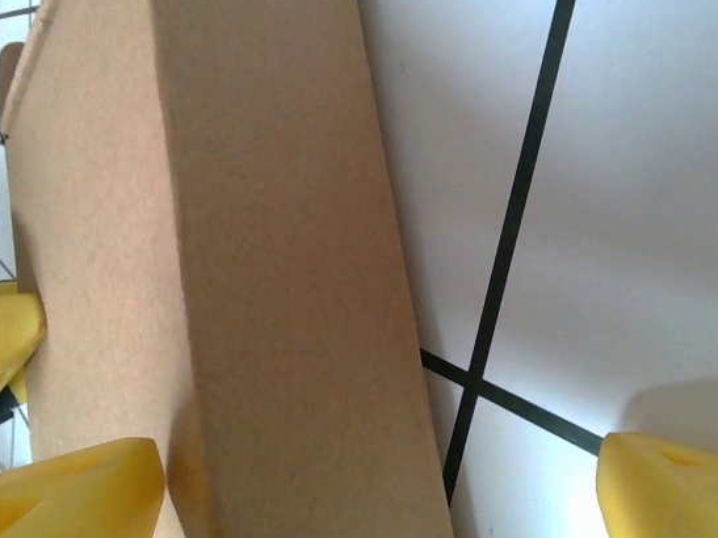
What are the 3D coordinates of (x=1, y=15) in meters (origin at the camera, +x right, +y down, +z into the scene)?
(-0.291, -0.207, 0.425)

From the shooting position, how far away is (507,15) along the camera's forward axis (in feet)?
0.36

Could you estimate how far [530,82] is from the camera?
0.11 meters

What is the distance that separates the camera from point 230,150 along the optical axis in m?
0.10

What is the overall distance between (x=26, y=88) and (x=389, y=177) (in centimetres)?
13.7

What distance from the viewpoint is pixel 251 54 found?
0.11m

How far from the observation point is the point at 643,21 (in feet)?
0.30

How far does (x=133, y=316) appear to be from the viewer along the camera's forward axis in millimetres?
110

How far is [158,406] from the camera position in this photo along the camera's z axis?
101 millimetres

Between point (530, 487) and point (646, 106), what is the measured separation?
7.8 cm

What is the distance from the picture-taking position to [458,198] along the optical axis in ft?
0.39

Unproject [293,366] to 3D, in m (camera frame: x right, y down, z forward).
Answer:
(-0.012, 0.019, 0.098)

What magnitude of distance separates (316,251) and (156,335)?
3.5 cm

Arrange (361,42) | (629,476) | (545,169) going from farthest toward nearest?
(361,42)
(545,169)
(629,476)

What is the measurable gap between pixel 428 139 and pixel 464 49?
0.84 inches

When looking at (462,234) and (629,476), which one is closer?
(629,476)

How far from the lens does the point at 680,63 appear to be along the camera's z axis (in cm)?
8.6

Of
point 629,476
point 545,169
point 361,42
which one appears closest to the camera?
point 629,476

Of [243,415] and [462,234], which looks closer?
[243,415]

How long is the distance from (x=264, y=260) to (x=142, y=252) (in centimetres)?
2.6

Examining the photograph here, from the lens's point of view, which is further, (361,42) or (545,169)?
(361,42)

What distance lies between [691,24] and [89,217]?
0.14m

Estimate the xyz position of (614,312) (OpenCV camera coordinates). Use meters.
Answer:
(0.048, 0.008, 0.095)
